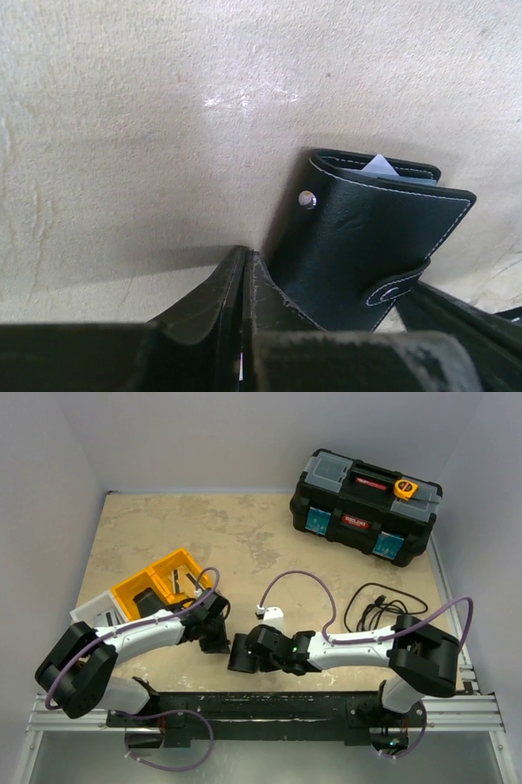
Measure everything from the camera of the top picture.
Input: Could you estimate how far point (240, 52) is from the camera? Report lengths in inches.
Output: 4.0 in
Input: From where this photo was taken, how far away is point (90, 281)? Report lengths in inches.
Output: 5.2 in
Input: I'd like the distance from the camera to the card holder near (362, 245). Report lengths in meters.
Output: 0.142 m
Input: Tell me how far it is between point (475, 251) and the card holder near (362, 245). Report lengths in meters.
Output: 0.120 m
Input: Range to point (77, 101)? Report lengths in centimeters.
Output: 9.6 cm
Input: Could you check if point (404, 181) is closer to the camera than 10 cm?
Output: No
